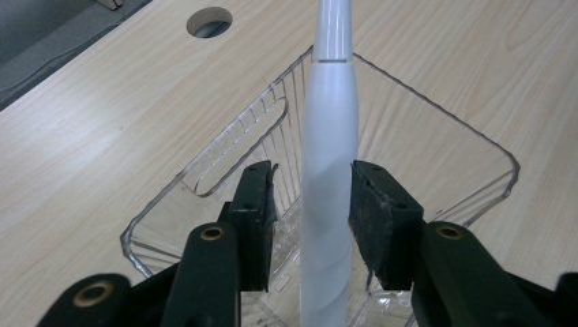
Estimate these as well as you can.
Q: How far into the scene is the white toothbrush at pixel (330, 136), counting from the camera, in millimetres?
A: 89 mm
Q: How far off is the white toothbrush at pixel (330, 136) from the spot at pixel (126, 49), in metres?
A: 0.300 m
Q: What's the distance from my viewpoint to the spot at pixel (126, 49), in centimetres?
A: 30.3 cm
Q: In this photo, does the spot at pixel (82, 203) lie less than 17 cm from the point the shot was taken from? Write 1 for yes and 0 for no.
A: 0
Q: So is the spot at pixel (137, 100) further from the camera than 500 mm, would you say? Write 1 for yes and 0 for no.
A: 0
